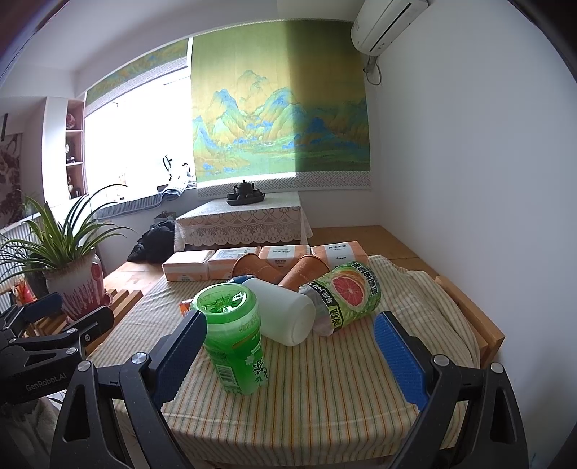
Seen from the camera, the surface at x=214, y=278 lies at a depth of 479 millimetres.
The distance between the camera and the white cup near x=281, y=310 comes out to 265 millimetres.
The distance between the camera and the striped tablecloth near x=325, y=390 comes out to 215 millimetres.
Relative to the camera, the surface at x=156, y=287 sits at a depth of 451 millimetres.
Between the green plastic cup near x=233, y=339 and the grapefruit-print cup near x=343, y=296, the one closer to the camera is the green plastic cup.
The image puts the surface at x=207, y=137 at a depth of 1596 millimetres.
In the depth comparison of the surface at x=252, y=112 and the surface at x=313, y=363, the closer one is the surface at x=313, y=363.
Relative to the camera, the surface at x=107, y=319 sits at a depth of 127 millimetres.
